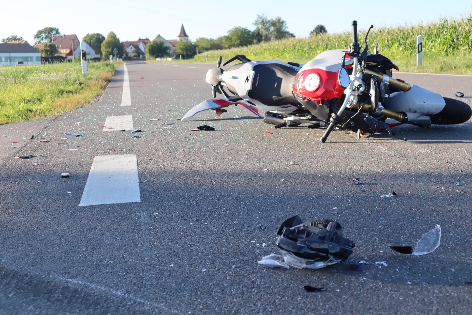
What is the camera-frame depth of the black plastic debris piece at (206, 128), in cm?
591.4
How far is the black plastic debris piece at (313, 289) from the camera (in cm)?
192.2
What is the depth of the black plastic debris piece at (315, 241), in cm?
210.7
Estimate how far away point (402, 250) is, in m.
2.215
